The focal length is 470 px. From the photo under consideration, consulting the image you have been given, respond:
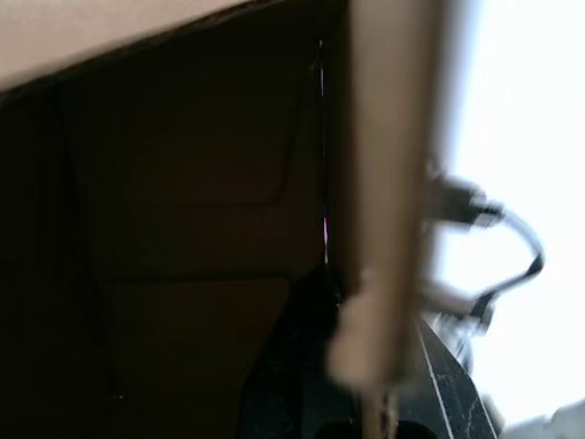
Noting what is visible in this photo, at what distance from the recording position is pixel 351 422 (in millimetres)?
62

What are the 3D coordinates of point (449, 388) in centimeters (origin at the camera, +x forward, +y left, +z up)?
(6.5, -2.2, -2.4)

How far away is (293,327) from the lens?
0.074 meters

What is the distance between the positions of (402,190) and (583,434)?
34.7 cm

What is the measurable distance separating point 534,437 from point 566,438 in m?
0.024

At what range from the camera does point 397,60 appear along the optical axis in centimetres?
6.0

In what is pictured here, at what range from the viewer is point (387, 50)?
6.4cm

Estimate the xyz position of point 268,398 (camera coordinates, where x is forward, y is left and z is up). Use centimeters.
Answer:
(6.4, 0.3, -2.5)

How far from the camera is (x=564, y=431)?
32.4 cm

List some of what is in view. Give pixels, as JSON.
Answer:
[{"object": "box", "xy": [151, 219]}]

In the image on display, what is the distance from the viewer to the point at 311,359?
6.9 cm

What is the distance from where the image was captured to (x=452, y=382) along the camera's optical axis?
2.59 inches

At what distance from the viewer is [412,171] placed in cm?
5.7
